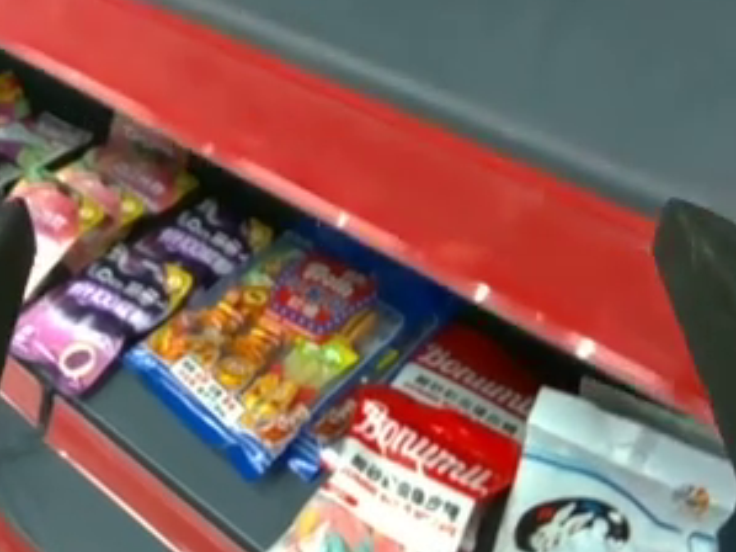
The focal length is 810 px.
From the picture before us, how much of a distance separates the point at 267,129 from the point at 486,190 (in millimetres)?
79

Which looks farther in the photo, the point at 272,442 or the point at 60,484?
the point at 60,484

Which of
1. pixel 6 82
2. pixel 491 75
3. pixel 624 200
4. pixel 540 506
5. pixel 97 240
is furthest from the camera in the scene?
pixel 6 82

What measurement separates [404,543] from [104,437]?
0.252 metres

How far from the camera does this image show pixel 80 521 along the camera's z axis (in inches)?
39.50

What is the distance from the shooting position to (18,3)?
12.71 inches

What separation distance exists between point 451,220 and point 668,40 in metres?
0.113

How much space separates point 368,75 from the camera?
25.9 centimetres

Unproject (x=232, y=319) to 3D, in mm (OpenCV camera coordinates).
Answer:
(-115, 38, 685)

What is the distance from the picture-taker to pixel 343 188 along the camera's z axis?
0.261 metres

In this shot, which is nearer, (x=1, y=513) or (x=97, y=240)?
(x=97, y=240)

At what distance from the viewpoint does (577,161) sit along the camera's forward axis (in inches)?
9.01

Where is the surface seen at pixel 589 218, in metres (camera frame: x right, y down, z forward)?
(0.058, -0.015, 0.222)

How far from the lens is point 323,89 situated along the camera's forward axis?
25.9 cm

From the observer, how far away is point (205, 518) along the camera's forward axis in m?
0.597

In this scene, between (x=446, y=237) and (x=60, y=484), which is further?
(x=60, y=484)

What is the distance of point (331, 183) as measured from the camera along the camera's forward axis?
26.3 centimetres

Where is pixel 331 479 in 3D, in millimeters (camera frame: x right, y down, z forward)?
(-27, 147, 590)

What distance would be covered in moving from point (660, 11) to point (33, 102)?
862 millimetres

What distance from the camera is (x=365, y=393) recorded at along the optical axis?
0.640m

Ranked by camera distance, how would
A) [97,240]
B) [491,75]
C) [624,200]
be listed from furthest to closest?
1. [97,240]
2. [491,75]
3. [624,200]

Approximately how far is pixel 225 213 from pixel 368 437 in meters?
0.311

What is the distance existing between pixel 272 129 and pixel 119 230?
0.555m
